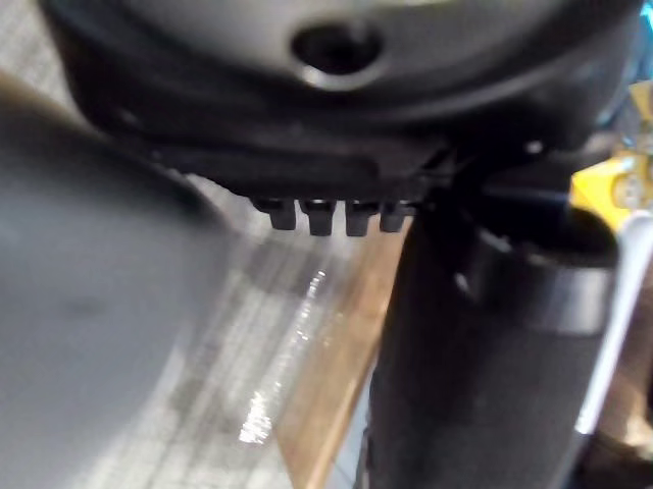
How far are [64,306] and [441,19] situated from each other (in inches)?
3.83

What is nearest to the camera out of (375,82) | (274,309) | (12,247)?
(375,82)

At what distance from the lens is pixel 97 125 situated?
51mm

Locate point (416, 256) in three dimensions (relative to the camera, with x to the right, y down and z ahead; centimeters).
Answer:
(1.5, -0.1, 6.1)

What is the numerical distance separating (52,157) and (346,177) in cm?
6.7

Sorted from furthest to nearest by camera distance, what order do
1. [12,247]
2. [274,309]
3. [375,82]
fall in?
[274,309] > [12,247] > [375,82]

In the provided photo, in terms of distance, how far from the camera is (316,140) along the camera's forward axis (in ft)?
0.162

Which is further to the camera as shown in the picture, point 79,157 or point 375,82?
point 79,157

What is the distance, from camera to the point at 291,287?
73.1 cm

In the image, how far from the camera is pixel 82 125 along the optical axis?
3.09 inches

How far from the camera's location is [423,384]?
0.061 m

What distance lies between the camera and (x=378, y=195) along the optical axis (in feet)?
0.216

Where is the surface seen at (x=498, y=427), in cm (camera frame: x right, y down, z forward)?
(2.8, 3.0, 5.4)

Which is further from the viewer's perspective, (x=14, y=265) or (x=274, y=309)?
(x=274, y=309)

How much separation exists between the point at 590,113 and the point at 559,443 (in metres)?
0.056

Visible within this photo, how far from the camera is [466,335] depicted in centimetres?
5.2

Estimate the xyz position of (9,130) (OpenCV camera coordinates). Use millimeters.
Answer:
(-70, -27, 62)

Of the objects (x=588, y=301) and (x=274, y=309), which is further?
(x=274, y=309)

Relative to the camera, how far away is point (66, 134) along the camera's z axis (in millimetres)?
73

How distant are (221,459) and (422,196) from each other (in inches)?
34.38

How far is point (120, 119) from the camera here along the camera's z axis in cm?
4.8

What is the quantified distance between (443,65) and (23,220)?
0.085 m
